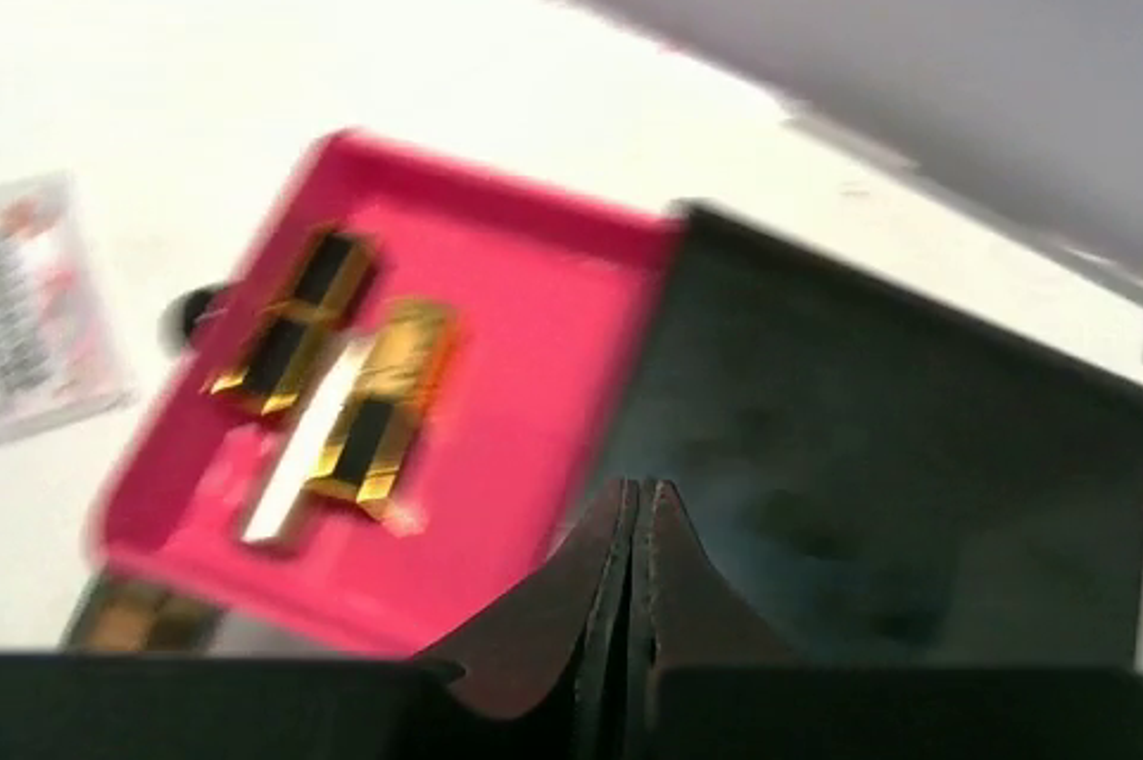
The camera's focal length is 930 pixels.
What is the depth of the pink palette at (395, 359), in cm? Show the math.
True span ≈ 17.1 cm
Edges: (286, 626), (474, 170)
Apparent span = √((474 − 286)² + (626 − 170)²) = 493 px
Depth = focal length × true span ÷ apparent span = 930 × 17.1 ÷ 493 = 32.3 cm
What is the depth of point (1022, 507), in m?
0.30
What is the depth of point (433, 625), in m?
0.30
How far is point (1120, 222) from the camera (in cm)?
56.9
